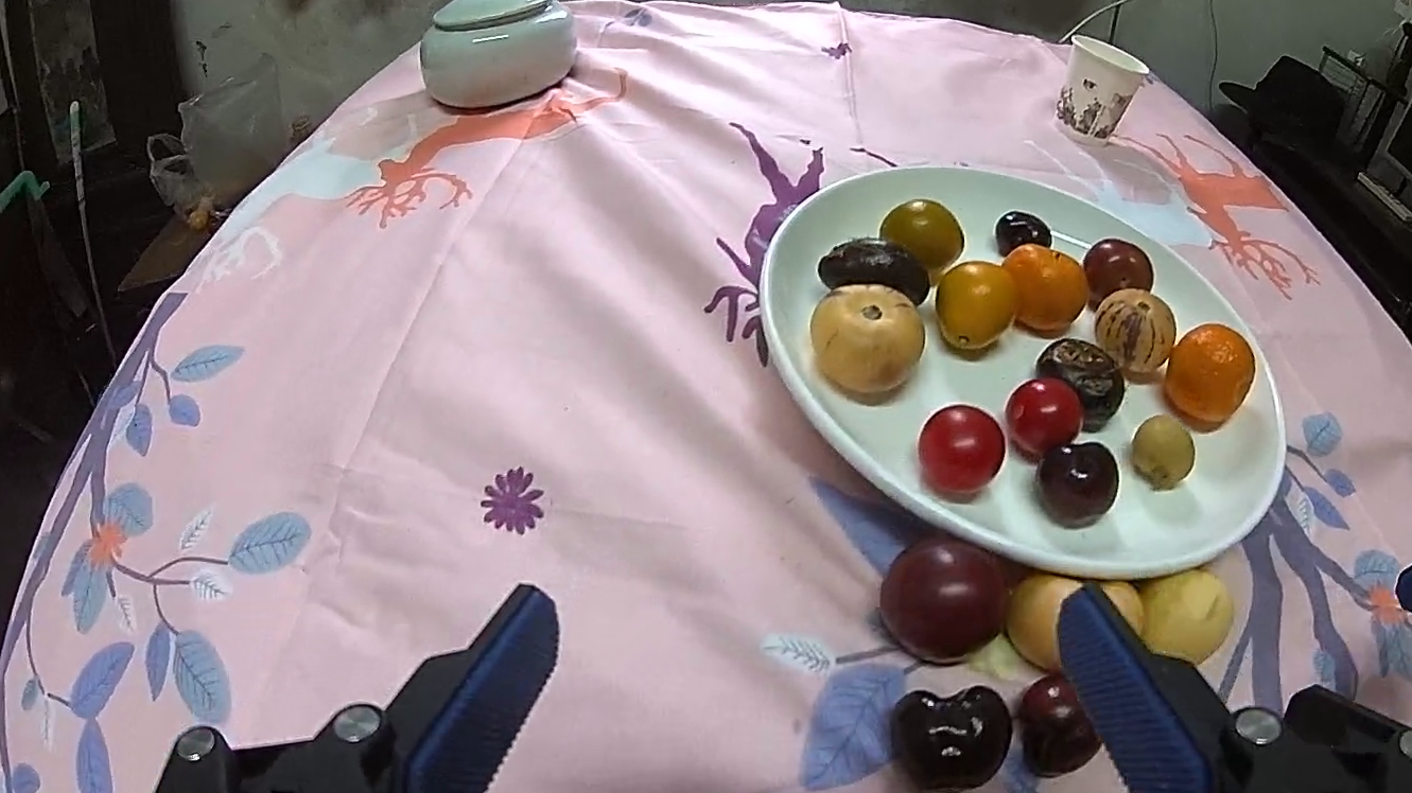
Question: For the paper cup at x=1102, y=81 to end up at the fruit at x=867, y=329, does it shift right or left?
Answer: left

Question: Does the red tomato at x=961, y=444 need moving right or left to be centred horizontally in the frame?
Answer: left

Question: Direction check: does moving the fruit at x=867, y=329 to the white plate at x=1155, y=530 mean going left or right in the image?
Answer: right

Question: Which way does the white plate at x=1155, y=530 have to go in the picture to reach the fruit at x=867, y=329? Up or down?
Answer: up

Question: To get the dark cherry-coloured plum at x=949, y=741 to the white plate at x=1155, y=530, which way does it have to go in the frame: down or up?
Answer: up

